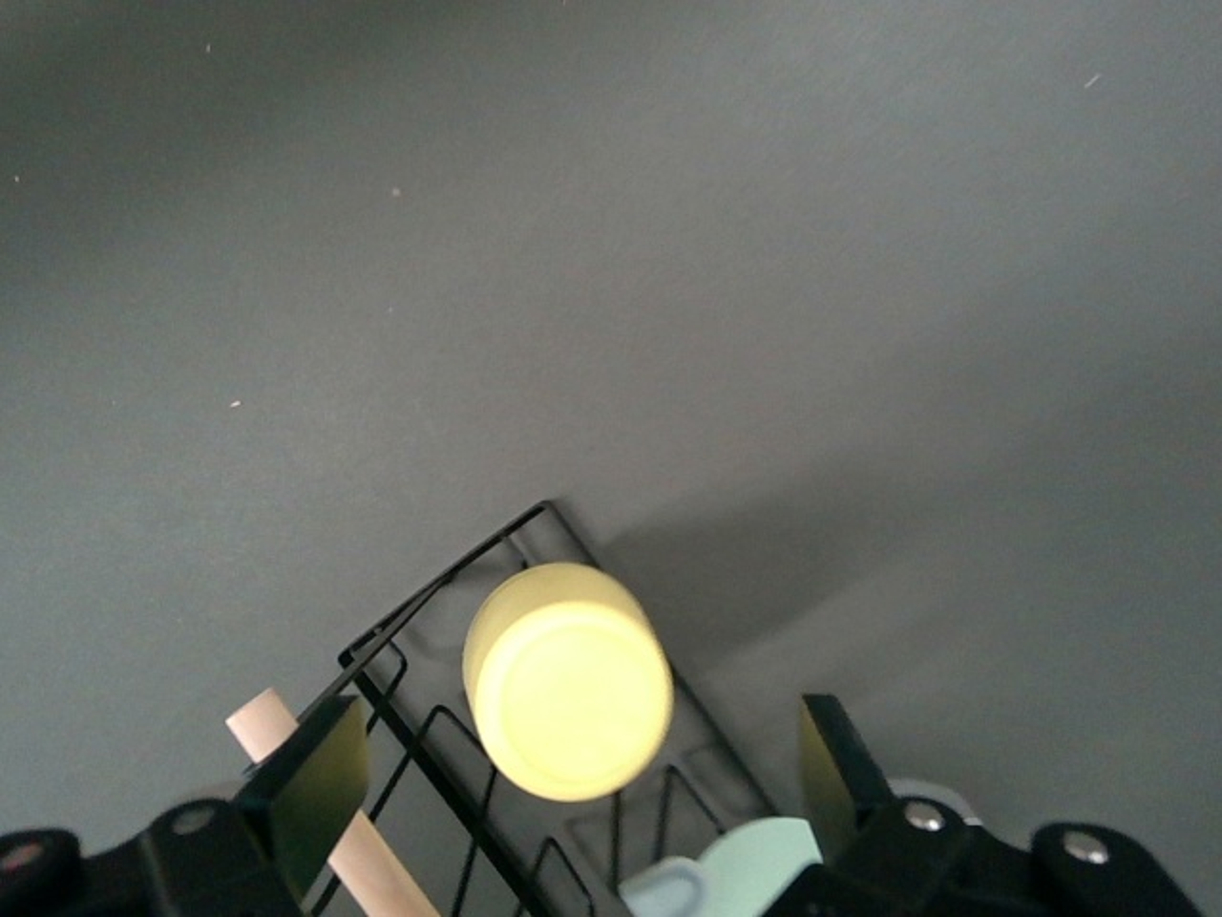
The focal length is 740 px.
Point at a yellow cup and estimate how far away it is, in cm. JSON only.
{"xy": [566, 673], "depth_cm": 21.2}
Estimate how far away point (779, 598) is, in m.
0.36
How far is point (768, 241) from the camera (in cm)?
34.9
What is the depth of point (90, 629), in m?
0.38
